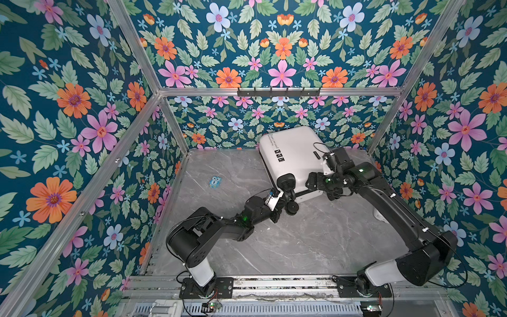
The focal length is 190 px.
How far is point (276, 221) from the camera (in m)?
0.800
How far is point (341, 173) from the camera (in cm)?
57.3
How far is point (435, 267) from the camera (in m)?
0.402
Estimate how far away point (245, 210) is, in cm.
70.5
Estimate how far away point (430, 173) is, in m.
0.818
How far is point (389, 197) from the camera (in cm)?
47.7
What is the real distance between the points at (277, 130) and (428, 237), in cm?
87.4
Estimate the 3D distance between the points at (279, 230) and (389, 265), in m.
0.461
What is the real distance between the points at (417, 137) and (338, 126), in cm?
38.5
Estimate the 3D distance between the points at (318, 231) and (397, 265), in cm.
43.2
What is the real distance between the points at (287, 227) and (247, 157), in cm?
49.6
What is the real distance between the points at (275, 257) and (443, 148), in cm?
79.8
